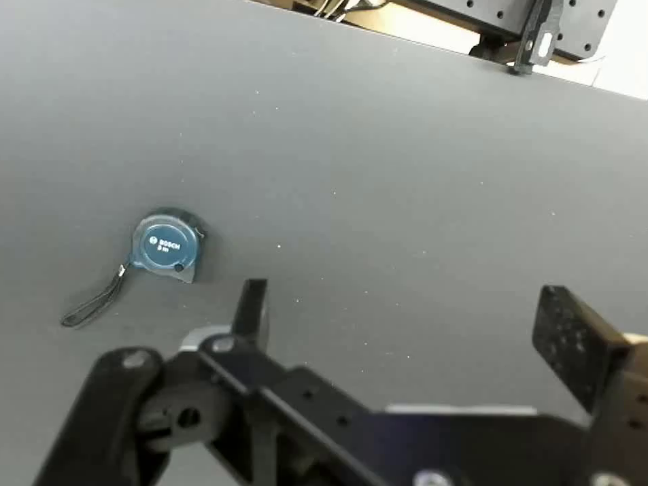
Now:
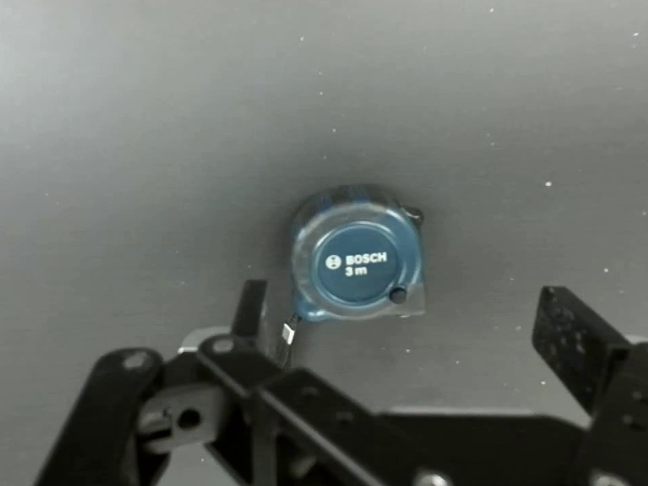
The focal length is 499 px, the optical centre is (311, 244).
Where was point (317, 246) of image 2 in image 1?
[147, 229]
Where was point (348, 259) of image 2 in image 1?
[160, 241]
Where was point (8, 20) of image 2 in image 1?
[43, 71]
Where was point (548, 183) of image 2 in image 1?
[278, 245]
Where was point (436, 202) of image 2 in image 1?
[221, 234]
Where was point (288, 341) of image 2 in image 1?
[119, 274]
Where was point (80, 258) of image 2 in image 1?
[27, 192]
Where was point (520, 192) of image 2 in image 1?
[264, 245]
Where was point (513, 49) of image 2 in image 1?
[277, 177]
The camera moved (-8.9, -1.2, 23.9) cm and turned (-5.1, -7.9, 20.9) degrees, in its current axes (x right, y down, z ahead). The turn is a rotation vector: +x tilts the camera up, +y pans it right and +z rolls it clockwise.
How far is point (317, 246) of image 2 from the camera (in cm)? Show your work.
Same point in image 1: (147, 229)
Lens distortion: small
Corrected for the turn = (147, 229) rotated by (5.1, 7.9, -20.9) degrees = (216, 232)
Parallax in x = 216 − 317 = -101 px
Pixels from centre = 216 − 311 = -95 px
Depth = (focal length × move right − pixels from centre × move ahead) ÷ parallax = (499 × (-8.9) − (-95) × 23.9) ÷ (-101) = (-4441.1 − (-2270.5)) ÷ (-101) = -2170.6 ÷ (-101) = 21.5 cm
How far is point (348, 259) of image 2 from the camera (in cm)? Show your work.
Same point in image 1: (160, 241)
Lens distortion: small
Corrected for the turn = (160, 241) rotated by (5.1, 7.9, -20.9) degrees = (232, 238)
Parallax in x = 232 − 348 = -116 px
Pixels from centre = 232 − 311 = -79 px
Depth = (focal length × move right − pixels from centre × move ahead) ÷ parallax = (499 × (-8.9) − (-79) × 23.9) ÷ (-116) = (-4441.1 − (-1888.1)) ÷ (-116) = -2553 ÷ (-116) = 22.0 cm
